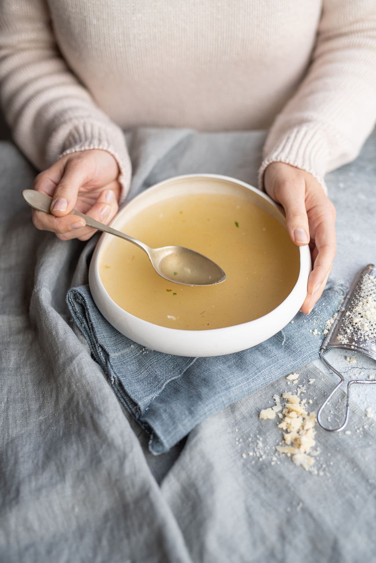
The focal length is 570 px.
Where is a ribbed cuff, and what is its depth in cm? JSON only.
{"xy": [101, 142], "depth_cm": 61.3}
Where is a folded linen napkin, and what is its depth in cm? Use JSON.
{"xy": [194, 379], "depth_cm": 47.9}
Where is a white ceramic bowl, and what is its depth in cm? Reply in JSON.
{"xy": [208, 336], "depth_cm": 45.3}
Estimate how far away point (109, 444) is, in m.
0.438
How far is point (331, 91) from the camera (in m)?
0.627
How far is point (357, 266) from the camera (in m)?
0.566
